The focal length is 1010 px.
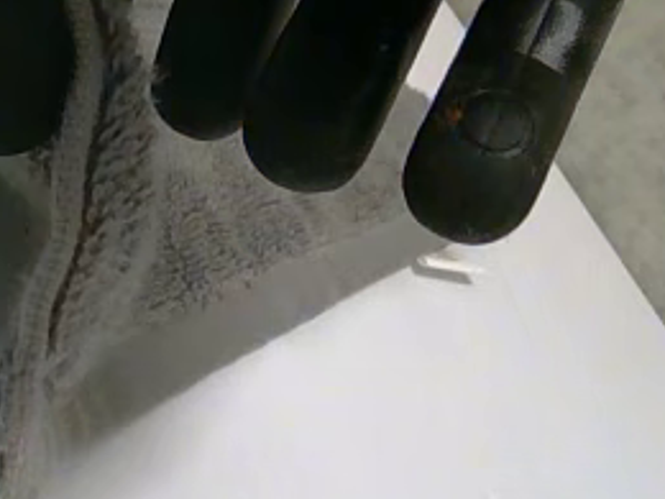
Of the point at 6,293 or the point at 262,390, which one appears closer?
the point at 6,293

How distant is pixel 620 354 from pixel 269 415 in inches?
12.81

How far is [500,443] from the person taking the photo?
35.0cm

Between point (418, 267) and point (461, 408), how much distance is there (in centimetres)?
5.8

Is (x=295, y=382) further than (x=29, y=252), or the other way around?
(x=295, y=382)

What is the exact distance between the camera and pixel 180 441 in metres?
0.215

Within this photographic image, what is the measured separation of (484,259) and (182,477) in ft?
0.835

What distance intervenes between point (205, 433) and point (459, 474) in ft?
0.375

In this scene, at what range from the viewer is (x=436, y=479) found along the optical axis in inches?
11.82

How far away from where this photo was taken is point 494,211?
4.66 inches

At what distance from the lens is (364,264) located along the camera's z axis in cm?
33.6

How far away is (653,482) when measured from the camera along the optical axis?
46.1 centimetres

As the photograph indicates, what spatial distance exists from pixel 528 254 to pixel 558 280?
0.096 feet

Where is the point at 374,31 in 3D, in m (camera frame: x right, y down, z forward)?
(0.005, -0.028, 0.130)

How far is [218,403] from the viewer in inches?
9.19

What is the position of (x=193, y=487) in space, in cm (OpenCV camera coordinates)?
(-2.9, 5.0, 21.1)

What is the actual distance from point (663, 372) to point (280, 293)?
1.201 feet

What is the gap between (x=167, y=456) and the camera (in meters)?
0.209

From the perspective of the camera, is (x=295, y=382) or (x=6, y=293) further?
(x=295, y=382)

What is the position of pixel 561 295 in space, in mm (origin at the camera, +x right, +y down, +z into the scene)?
(107, 22, 507)

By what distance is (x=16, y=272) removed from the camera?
0.646 feet
